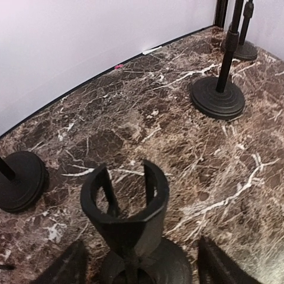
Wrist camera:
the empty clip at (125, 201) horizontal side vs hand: left
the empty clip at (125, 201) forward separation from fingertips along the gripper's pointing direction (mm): 157
